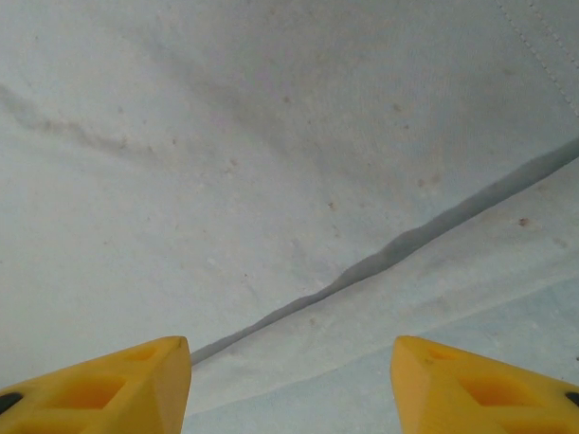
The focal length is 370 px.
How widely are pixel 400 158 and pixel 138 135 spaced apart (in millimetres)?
127

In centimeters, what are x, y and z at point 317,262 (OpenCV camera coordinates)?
(1.3, 2.1, 16.9)

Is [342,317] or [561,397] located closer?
[561,397]

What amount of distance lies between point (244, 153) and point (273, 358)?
0.354 ft

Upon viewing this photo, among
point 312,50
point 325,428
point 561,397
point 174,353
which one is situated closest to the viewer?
point 561,397

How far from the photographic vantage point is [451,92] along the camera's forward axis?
0.422 feet

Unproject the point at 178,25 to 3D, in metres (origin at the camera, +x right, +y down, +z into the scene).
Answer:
(-0.048, -0.083, 0.159)

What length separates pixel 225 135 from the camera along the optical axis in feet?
0.55

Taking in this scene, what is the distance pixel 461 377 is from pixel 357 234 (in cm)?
9.1

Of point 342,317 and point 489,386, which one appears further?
point 342,317

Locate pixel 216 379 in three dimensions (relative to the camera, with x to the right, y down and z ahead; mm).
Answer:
(-43, 95, 217)

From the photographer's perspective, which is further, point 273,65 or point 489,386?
point 273,65

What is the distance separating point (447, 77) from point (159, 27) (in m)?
0.12

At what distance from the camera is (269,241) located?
0.17 metres

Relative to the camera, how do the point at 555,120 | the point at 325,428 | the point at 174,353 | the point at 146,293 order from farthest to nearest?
the point at 146,293 → the point at 325,428 → the point at 555,120 → the point at 174,353

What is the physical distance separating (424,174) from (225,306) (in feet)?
0.40

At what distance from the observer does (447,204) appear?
0.461 feet

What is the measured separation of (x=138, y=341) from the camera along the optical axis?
0.766 ft

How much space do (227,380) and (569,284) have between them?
17.4cm

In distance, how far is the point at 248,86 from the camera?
15.6 centimetres

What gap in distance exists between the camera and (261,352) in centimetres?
19.7

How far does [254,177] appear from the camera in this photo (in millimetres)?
168

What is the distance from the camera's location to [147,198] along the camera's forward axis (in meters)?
0.20
